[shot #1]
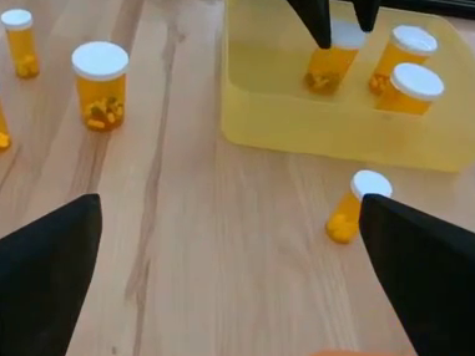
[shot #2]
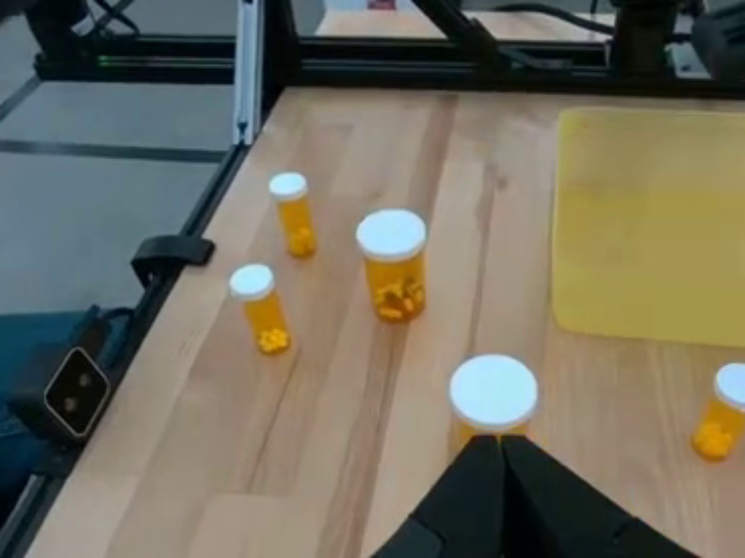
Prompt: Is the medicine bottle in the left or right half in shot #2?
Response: right

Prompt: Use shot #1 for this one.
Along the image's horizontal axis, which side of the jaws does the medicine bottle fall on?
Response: left

